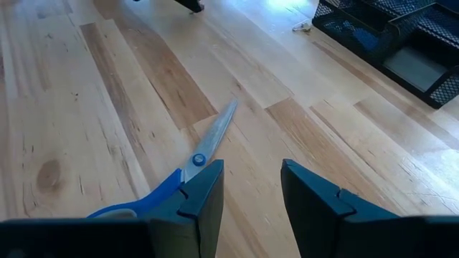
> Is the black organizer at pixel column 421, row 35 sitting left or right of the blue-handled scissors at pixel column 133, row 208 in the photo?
Right
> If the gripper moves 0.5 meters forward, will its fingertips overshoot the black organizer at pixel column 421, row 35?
Yes
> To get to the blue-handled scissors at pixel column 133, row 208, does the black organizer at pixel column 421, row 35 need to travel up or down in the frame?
Down
